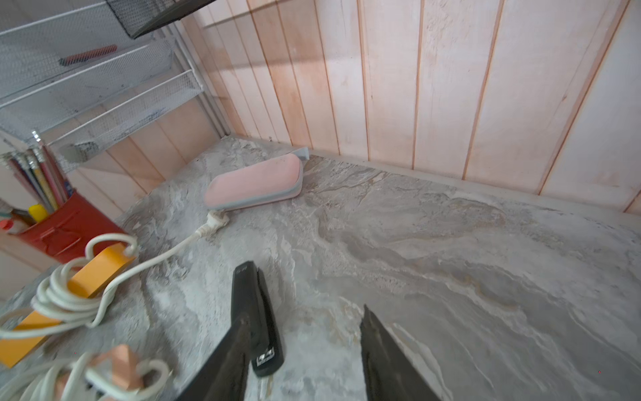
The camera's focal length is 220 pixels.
(1) distance gripper fingertips→the pink pencil case near (270, 181) in cm? Format: JSON
Solution: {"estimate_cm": 27.8}
(2) Would you need to slide right to line up with the red pencil cup near (61, 236)? Format: JSON
Solution: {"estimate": false}
(3) Forward distance along the gripper's axis, fingertips to the red pencil cup near (61, 236) in cm? Format: JSON
Solution: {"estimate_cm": 21.3}
